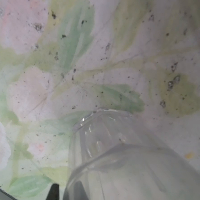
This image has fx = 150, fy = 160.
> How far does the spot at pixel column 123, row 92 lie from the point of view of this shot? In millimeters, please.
Approx. 129 millimeters
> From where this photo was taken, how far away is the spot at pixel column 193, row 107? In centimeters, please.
Approx. 14.9 centimeters
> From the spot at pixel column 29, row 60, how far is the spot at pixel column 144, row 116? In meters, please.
Approx. 0.104 meters
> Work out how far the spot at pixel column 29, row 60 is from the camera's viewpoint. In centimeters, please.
Approx. 10.1 centimeters
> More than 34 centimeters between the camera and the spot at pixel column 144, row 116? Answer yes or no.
No
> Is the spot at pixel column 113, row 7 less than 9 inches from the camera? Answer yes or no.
Yes
